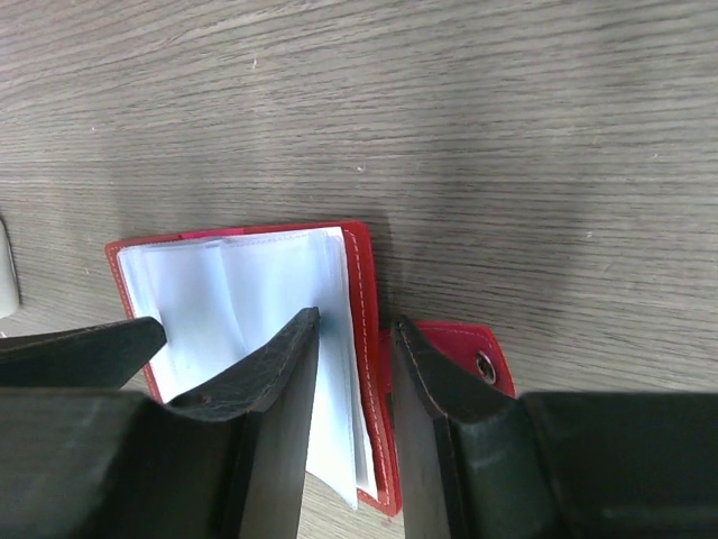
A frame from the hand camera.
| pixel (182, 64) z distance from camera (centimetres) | 17 |
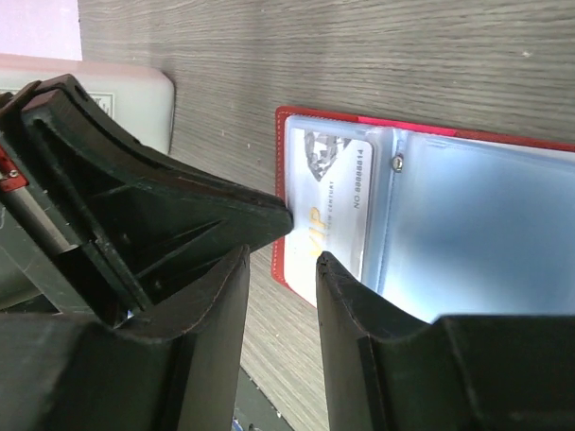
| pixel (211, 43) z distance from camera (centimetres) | 26 |
